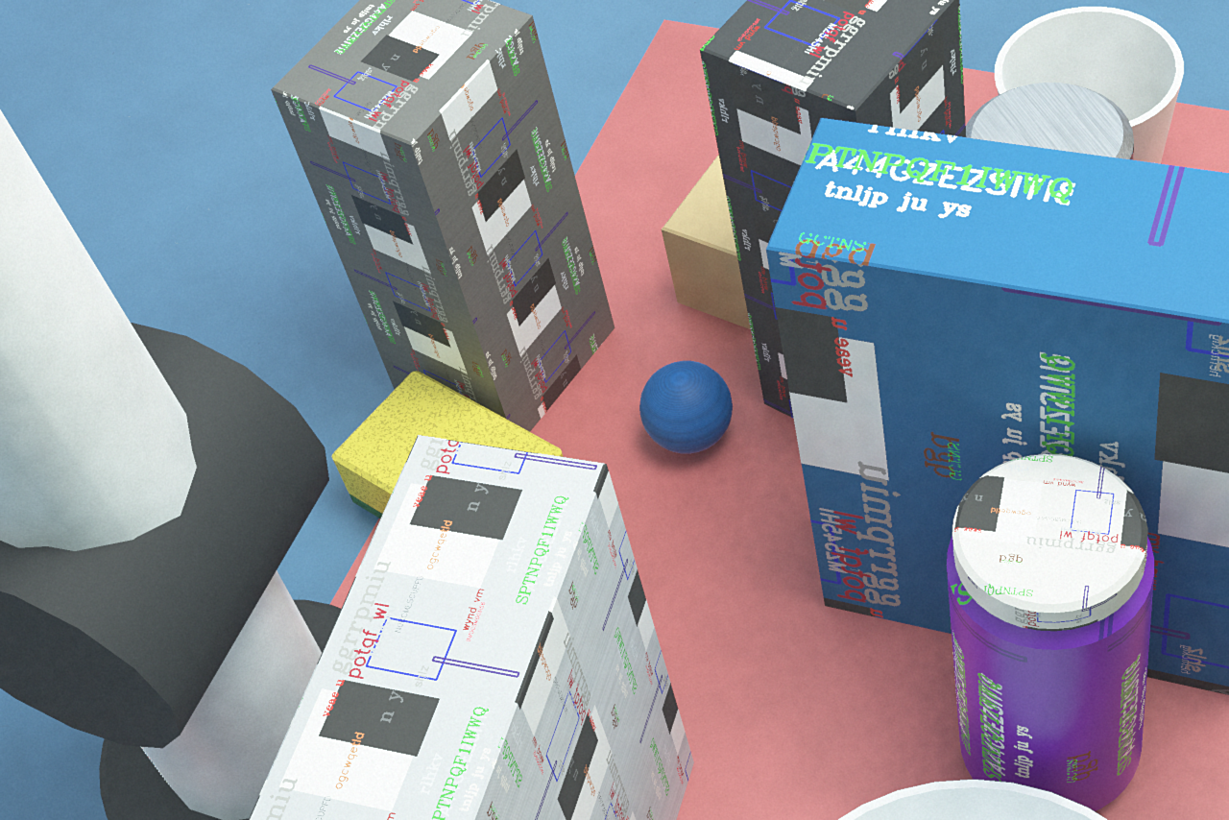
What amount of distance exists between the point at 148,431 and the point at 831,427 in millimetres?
239

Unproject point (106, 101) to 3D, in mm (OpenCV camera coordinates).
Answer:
(-273, -166, 1087)

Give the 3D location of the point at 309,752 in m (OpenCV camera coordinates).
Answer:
(-0.088, 0.099, 0.582)

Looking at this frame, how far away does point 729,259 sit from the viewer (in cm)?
87.6

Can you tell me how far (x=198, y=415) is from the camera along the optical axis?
65.1 centimetres

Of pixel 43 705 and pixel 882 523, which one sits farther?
pixel 882 523

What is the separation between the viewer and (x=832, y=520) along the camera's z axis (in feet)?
2.499

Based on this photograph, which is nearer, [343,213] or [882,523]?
[882,523]

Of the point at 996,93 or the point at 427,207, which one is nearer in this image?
the point at 427,207

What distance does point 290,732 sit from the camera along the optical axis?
0.587 metres

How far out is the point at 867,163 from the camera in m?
0.662

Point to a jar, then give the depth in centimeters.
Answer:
(1051, 627), 63.7 centimeters

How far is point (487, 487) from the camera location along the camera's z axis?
630mm

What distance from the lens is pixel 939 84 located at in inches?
28.88

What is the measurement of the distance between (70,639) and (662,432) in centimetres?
30.4

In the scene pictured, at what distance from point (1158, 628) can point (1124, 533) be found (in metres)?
0.114

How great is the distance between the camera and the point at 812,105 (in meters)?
0.702

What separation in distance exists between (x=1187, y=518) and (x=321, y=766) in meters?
0.303
